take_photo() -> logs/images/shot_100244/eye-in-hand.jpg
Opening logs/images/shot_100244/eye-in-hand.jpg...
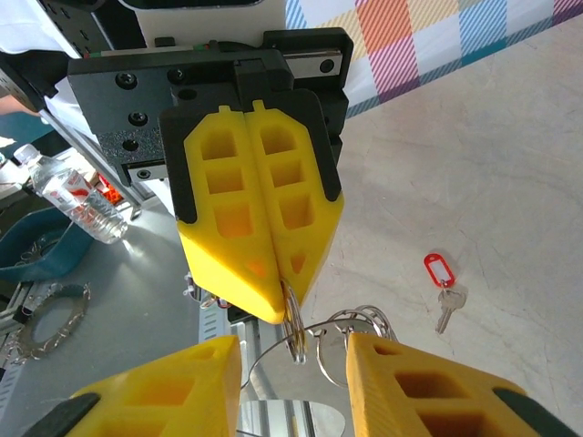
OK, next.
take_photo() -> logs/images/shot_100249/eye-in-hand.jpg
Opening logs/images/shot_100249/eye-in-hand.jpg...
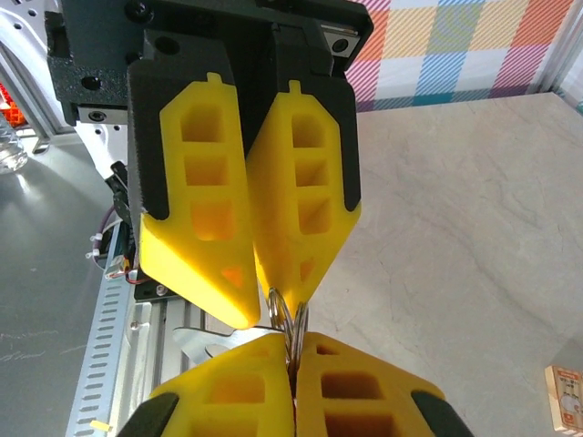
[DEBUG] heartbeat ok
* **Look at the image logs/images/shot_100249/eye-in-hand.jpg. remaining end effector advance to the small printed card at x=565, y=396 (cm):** 16.7
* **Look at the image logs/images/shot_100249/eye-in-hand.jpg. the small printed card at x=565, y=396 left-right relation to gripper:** right
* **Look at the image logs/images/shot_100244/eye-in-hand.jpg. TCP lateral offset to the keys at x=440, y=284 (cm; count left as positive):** -16.8
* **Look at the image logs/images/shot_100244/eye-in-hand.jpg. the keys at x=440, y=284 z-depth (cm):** 39.6
